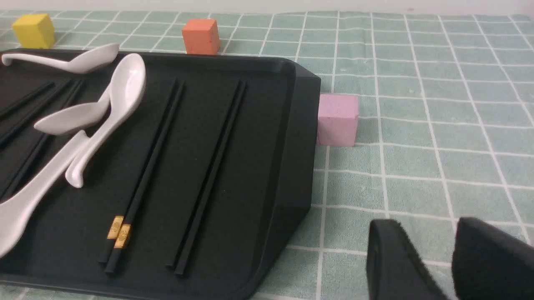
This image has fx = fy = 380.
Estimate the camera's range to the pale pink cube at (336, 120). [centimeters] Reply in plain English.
Measured from the camera, the pale pink cube at (336, 120) is 35.0 centimeters away.
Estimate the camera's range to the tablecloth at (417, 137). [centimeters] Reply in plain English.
Measured from the camera, the tablecloth at (417, 137) is 37.6 centimeters away.
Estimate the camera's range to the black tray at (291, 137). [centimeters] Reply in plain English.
Measured from the camera, the black tray at (291, 137) is 33.2 centimeters away.
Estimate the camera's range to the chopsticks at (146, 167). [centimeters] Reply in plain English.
Measured from the camera, the chopsticks at (146, 167) is 35.1 centimeters away.
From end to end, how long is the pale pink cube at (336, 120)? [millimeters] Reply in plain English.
The longest measurement of the pale pink cube at (336, 120) is around 51 millimeters.
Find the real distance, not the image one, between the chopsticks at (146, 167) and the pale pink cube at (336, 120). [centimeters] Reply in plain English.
A string stretched from the chopsticks at (146, 167) to the pale pink cube at (336, 120) would measure 18.1 centimeters.
